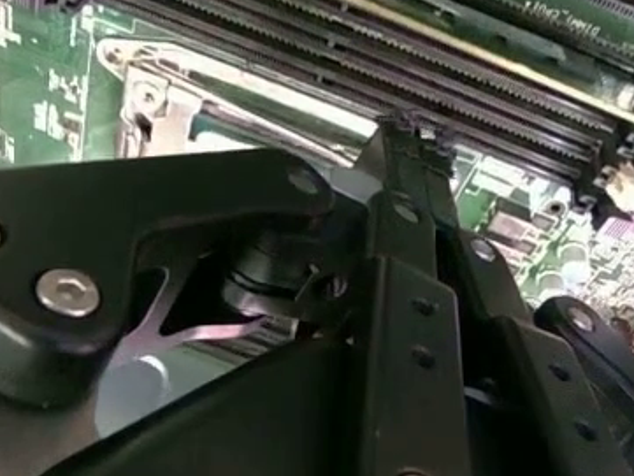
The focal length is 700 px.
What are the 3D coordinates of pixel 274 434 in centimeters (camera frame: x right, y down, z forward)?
(-0.4, 2.0, 7.2)

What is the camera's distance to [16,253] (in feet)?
0.24

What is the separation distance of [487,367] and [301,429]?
0.115ft

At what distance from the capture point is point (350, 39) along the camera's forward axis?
6.43 inches

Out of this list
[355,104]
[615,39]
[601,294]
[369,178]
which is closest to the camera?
[369,178]

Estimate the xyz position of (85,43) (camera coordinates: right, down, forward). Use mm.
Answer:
(-61, -52, 185)

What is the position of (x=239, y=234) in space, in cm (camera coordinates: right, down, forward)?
(-1.1, -0.1, 10.3)

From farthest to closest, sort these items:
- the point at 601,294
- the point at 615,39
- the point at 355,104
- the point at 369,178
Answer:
the point at 601,294 → the point at 355,104 → the point at 615,39 → the point at 369,178

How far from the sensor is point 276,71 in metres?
0.18

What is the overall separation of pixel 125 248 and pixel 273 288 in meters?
0.03

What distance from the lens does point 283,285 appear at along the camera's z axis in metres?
0.11

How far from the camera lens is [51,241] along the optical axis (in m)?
0.08

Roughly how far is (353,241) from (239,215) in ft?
0.08

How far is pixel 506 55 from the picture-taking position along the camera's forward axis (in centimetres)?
13.0

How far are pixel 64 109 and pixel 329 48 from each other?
8.5cm

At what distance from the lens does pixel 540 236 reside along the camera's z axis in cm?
19.6

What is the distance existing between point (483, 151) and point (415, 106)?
0.02m

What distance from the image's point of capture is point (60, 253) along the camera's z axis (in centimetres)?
7.7

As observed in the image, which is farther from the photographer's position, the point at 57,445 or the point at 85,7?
the point at 85,7

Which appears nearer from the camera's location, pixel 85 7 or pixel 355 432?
pixel 355 432

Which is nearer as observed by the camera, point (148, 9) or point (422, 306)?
point (422, 306)

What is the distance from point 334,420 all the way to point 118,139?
0.14 meters

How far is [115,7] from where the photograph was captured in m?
0.17
